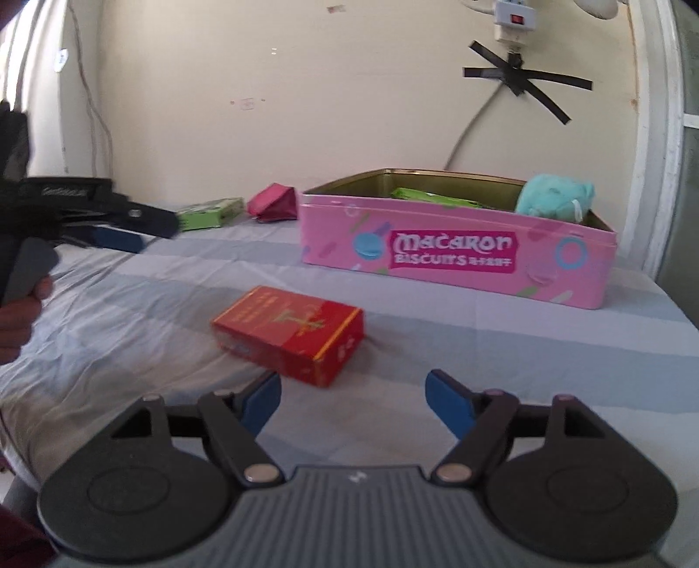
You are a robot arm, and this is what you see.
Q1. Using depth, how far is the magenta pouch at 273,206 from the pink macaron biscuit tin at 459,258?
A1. 31.3 cm

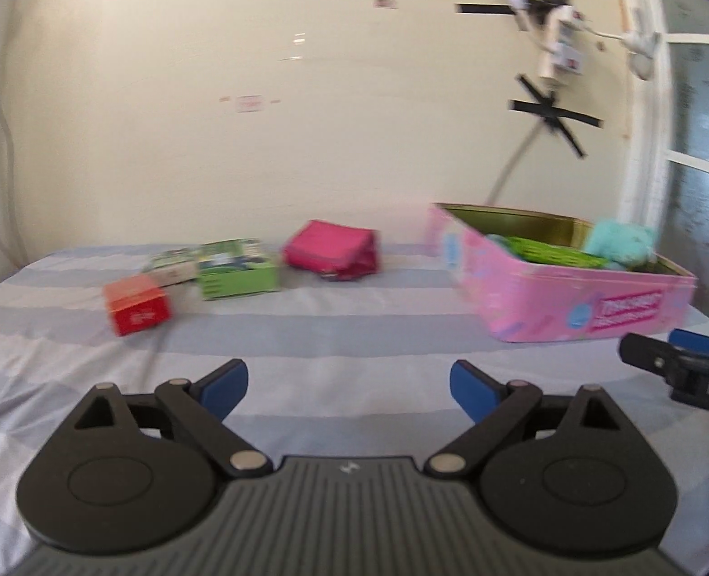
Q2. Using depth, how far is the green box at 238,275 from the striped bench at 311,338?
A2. 10.9 cm

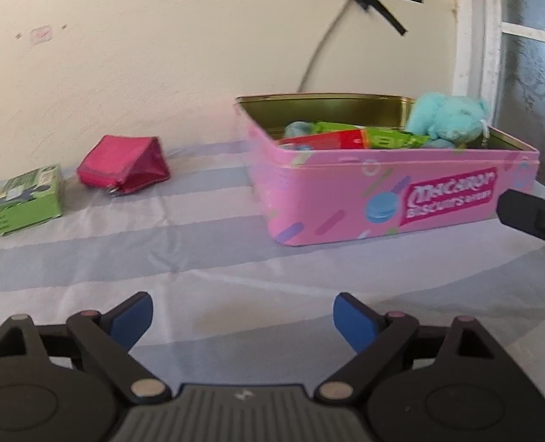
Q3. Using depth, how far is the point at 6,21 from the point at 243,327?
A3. 52.6 cm

